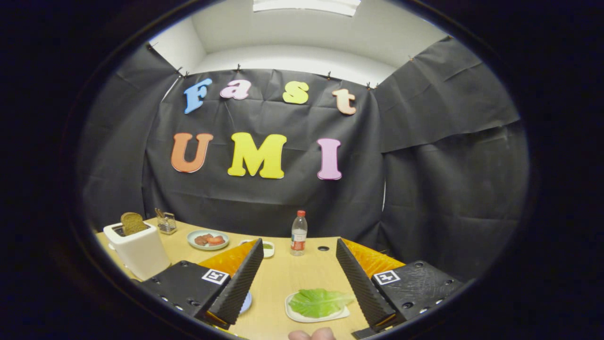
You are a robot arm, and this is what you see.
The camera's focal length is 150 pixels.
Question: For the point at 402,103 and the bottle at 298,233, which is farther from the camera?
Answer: the point at 402,103

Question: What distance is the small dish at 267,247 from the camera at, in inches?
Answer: 22.5 inches

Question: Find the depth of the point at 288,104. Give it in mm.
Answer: 1003 millimeters

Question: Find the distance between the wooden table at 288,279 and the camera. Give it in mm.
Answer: 350 millimeters

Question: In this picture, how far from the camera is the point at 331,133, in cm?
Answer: 104.0 centimeters

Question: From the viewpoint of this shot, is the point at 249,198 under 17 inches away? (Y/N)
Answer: N

